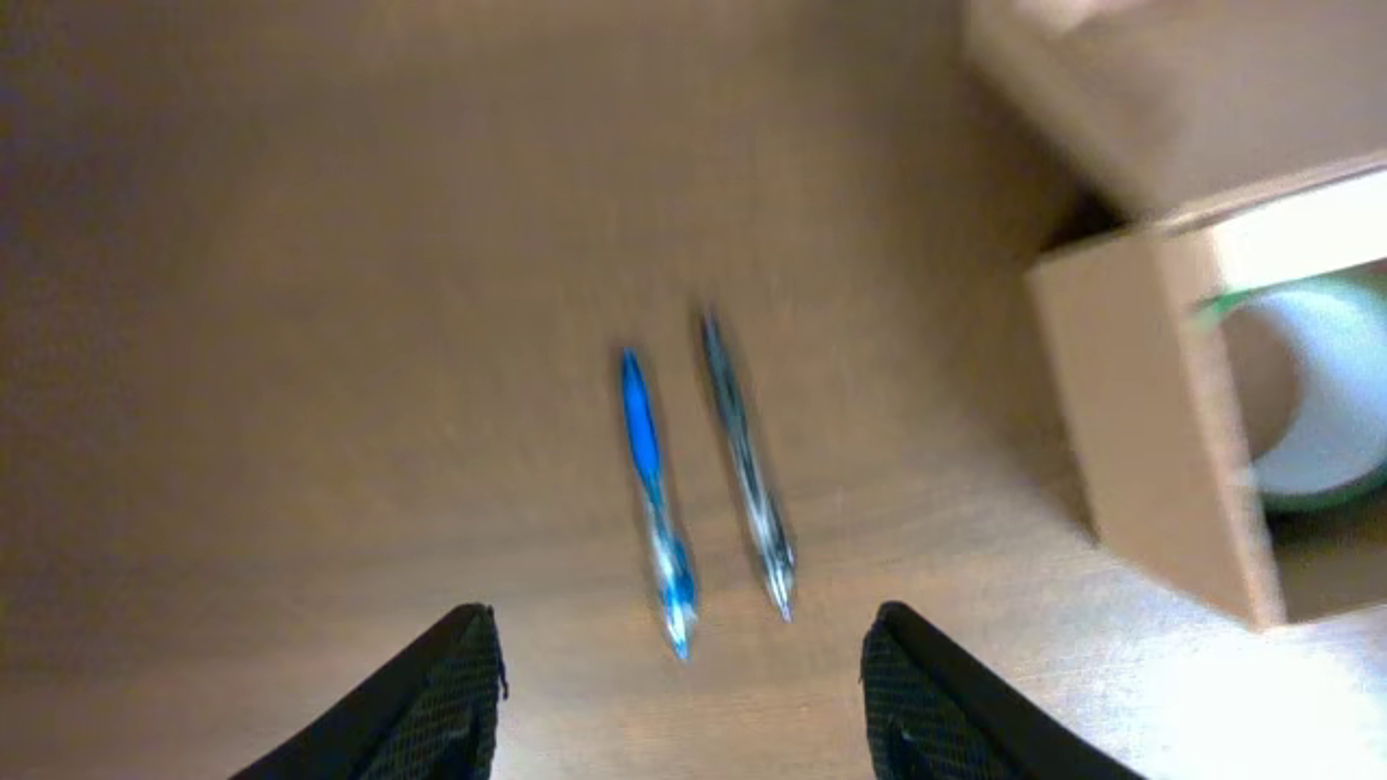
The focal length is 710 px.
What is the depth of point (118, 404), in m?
0.356
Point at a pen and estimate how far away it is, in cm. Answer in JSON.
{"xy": [677, 583], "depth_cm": 33.3}
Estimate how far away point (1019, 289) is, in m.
0.318
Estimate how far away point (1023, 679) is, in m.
0.324
